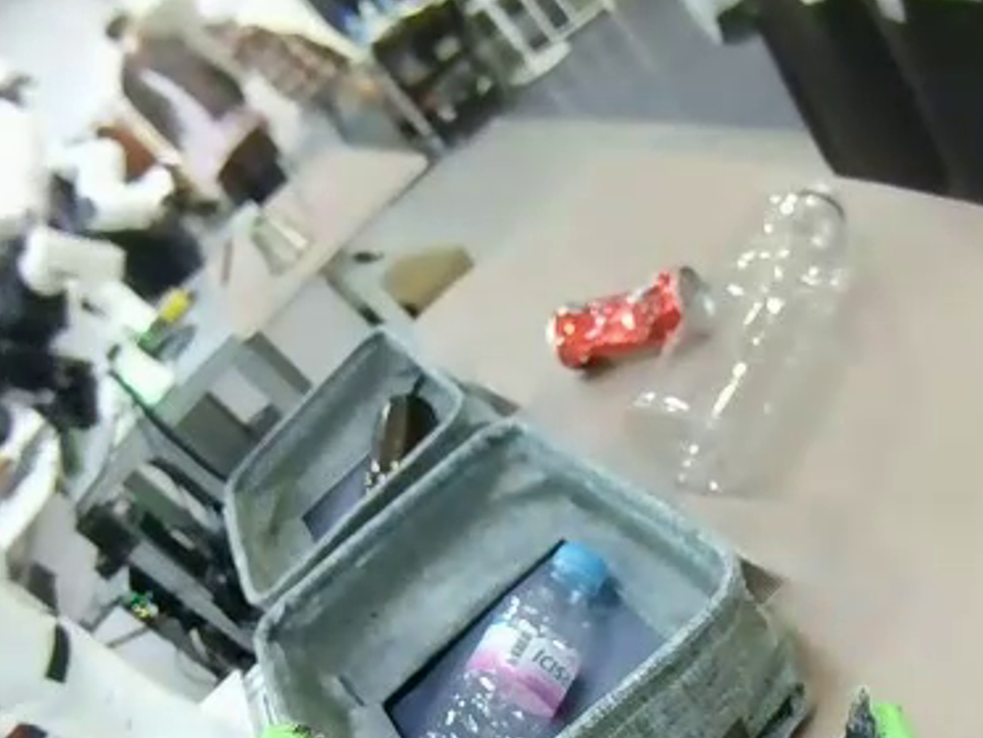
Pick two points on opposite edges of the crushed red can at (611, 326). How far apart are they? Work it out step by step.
Real span: about 12.6 cm
Opposite edges: (554, 347), (706, 294)
Span in the image = sqrt((706 - 554)^2 + (347 - 294)^2) = 161 px
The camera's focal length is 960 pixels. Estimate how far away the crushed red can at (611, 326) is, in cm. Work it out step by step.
Distance from the camera = focal length * real span / span in the image = 960 * 12.6 / 161 = 75.1 cm
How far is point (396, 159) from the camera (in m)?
2.281
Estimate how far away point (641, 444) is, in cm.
65.6
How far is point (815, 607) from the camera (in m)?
0.475
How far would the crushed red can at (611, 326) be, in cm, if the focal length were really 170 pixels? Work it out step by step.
Distance from the camera = focal length * real span / span in the image = 170 * 12.6 / 161 = 13.3 cm
